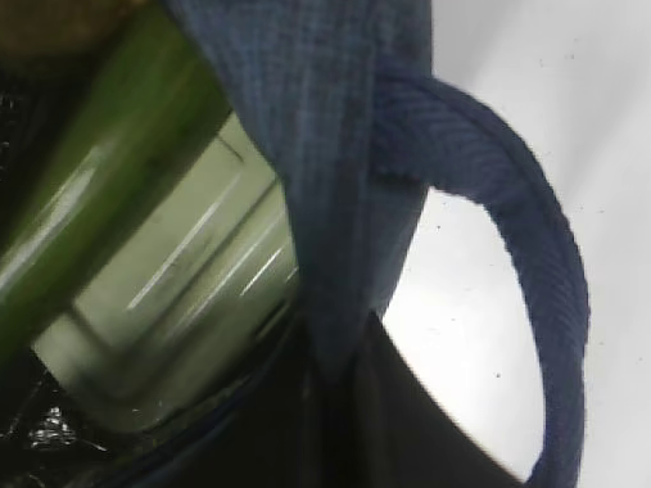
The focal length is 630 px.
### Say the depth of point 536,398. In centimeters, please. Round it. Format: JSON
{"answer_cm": 30}

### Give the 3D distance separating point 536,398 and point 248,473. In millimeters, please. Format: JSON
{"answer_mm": 256}

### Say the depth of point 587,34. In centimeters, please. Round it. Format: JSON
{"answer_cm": 26}

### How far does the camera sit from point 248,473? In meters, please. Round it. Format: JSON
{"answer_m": 0.07}

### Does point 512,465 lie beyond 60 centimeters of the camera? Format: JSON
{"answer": false}

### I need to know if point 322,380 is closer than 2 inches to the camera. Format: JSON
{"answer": false}

